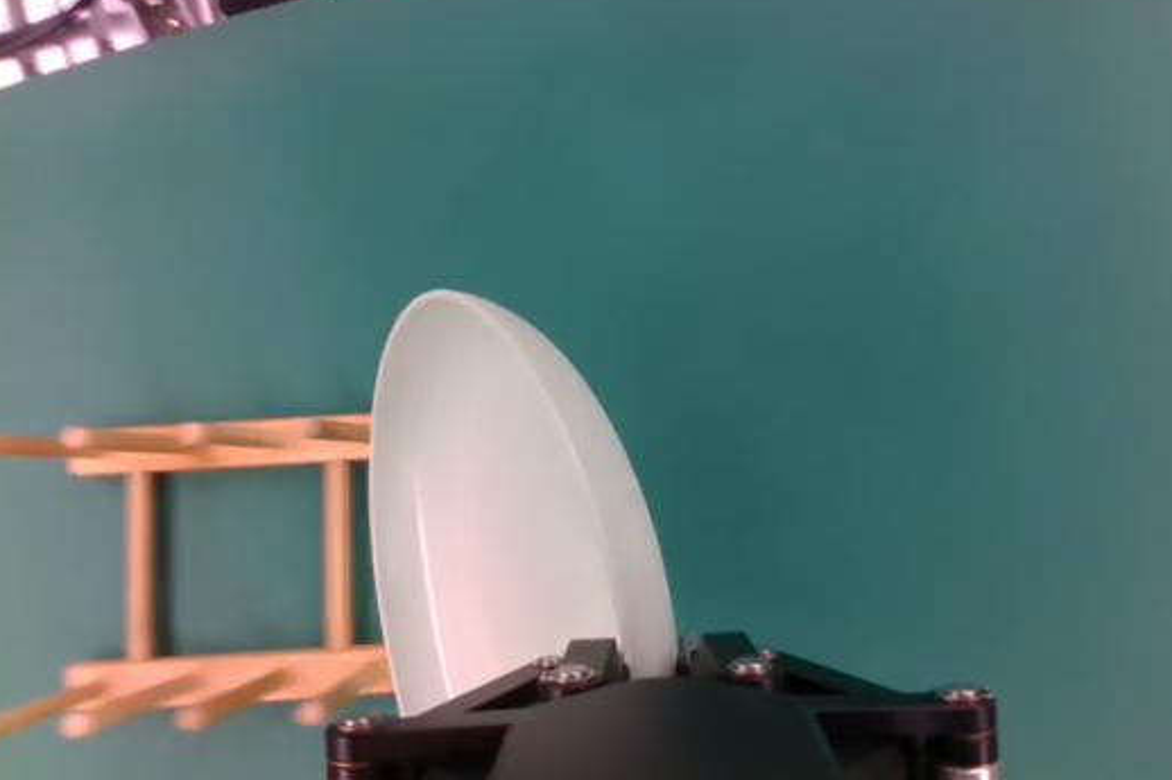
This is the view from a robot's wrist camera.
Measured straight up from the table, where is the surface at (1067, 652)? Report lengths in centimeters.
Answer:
Its height is 0.0 centimetres.
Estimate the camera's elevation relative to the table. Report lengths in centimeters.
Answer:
The camera is at 51.3 centimetres.
